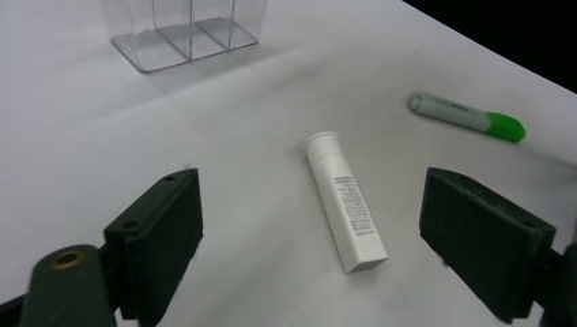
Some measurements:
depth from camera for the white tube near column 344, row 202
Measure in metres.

0.172 meters

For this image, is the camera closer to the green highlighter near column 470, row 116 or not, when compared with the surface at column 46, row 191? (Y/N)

N

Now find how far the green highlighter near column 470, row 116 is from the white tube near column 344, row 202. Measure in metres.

0.198 meters

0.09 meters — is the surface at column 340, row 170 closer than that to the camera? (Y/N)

N

